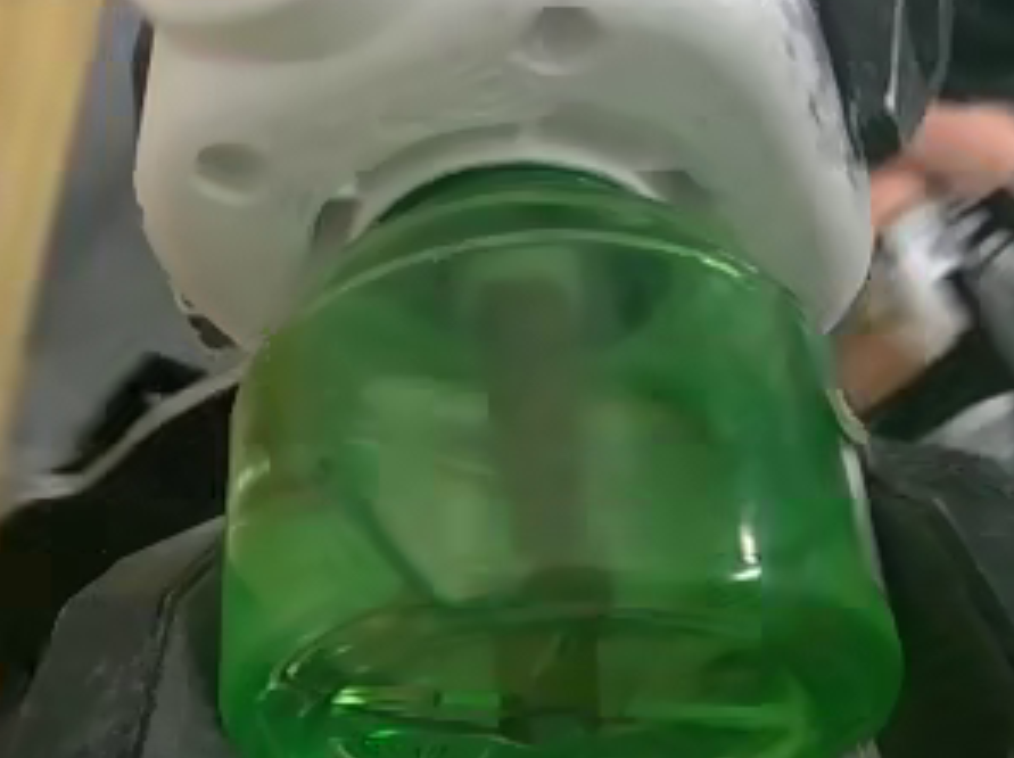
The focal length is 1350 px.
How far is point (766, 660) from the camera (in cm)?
7.5
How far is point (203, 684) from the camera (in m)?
0.08
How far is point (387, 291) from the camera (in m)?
0.08
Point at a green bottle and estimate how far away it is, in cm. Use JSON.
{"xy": [551, 582], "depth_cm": 6.8}
